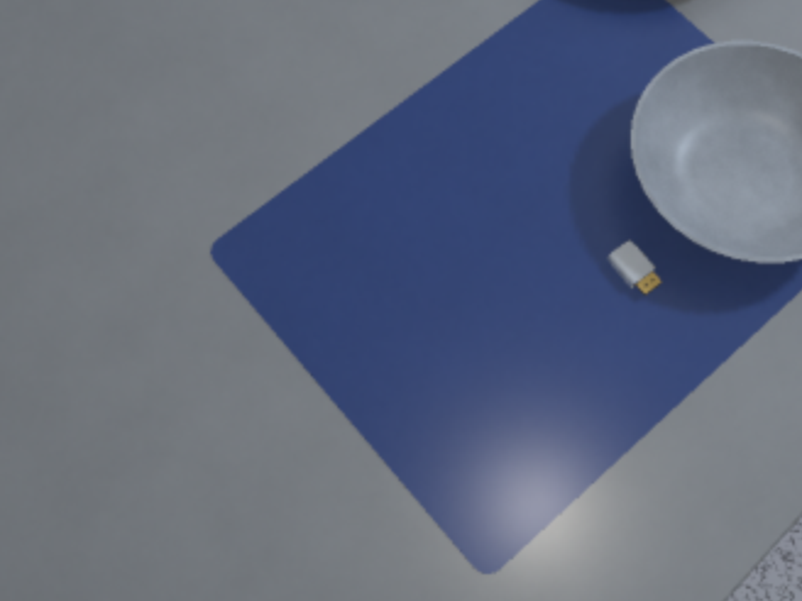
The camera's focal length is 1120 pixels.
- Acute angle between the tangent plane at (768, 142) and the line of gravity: 89 degrees
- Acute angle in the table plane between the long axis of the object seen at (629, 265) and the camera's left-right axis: 54 degrees
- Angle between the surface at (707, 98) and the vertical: 51 degrees
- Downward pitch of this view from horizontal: 70 degrees
